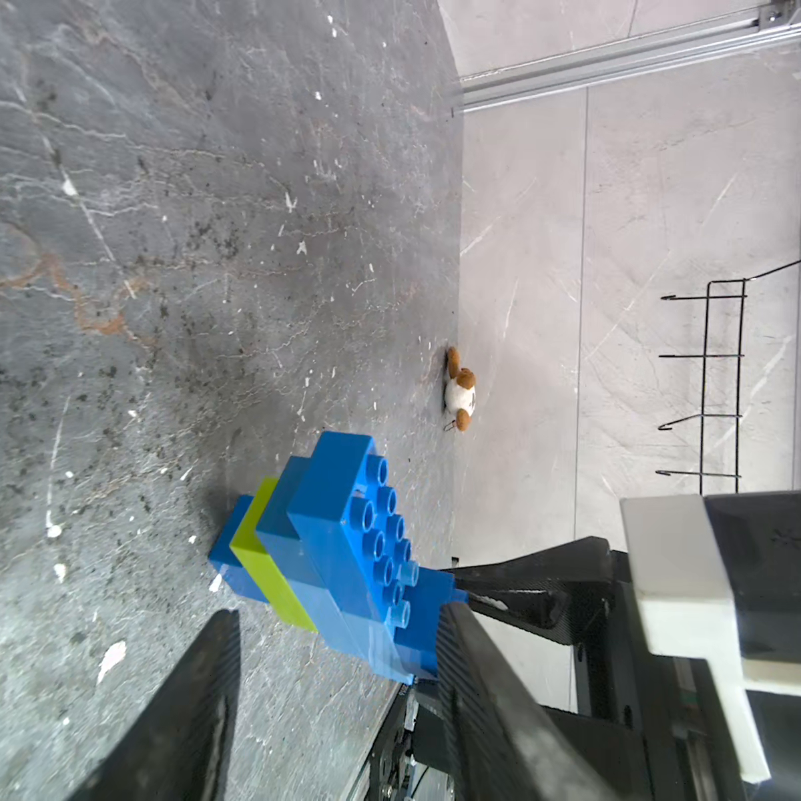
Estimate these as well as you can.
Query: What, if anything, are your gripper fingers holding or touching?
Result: Possibly the blue toy blocks; contact isn't clear.
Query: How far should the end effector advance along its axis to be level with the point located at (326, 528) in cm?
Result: 4.1
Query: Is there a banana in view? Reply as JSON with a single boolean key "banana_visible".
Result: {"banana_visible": false}
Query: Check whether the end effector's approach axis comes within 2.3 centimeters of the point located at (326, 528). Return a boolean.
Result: true
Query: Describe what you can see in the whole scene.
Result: The view looks sideways across a grey, marble-patterned surface with white flecks and rusty veins, with blue and lime-green toy building blocks stacked near dark gripper fingers. A small brown and white plush-like toy sits farther back, by a pale panelled wall with a black wire rack on it. Black and white robot hardware is also in view.
